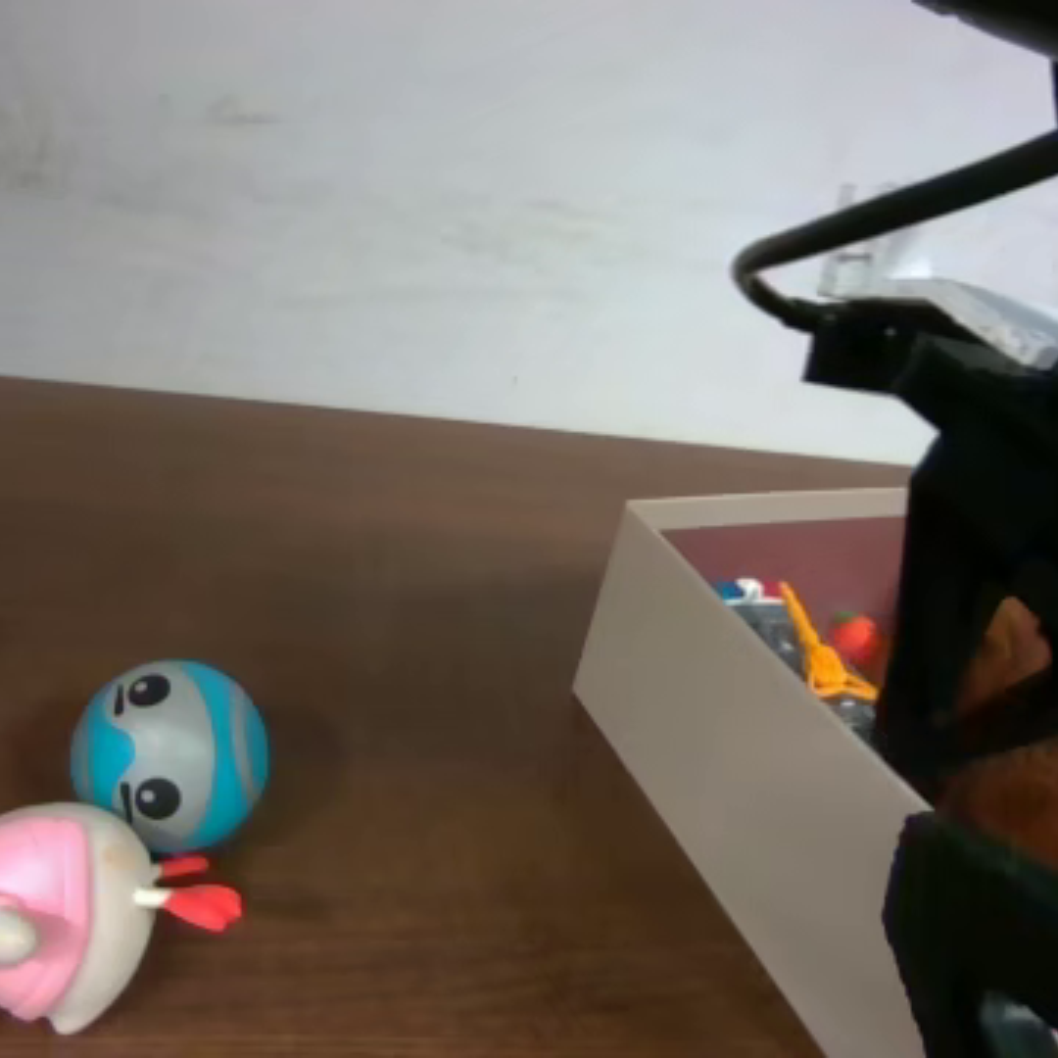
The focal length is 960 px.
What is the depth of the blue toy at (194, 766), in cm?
28.1
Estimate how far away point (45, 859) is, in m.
0.23
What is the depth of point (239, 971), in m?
0.27
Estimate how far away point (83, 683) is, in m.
0.36
